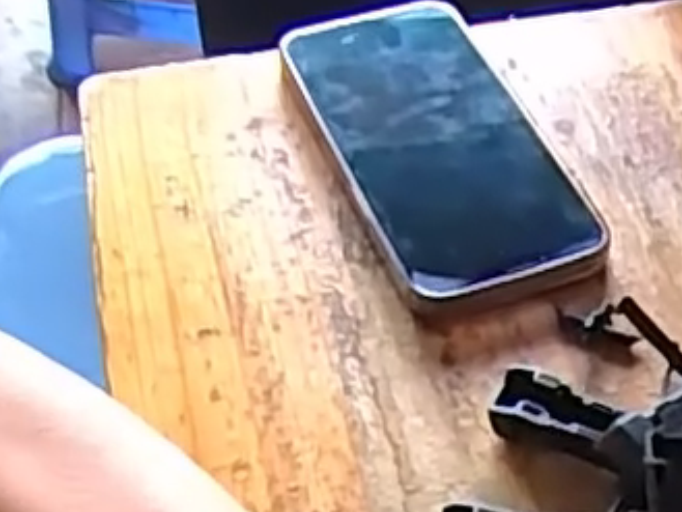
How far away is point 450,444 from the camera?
369mm

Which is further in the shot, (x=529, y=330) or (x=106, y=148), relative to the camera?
(x=106, y=148)

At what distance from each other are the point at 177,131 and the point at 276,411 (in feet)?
0.419

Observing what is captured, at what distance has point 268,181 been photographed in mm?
441

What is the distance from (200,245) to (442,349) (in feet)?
0.298

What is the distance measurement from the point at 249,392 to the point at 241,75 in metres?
0.148

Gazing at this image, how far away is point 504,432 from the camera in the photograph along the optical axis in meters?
0.363

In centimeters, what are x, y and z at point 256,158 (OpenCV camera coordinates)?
(-2.9, -3.5, 45.0)

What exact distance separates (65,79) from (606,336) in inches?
49.95

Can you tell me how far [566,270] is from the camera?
0.405 metres

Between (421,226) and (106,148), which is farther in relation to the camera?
(106,148)

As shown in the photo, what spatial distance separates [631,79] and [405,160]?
11.0cm

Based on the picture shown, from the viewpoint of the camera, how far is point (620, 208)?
430 millimetres

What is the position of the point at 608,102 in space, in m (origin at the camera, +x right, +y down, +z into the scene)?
(0.103, -0.059, 0.468)

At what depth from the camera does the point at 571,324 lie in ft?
1.280

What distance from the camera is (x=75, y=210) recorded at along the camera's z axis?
3.688ft

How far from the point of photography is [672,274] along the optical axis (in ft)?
1.345

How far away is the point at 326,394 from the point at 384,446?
0.025 meters

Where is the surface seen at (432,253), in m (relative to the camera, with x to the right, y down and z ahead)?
(0.030, -0.001, 0.402)

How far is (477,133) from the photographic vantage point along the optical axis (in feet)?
1.456
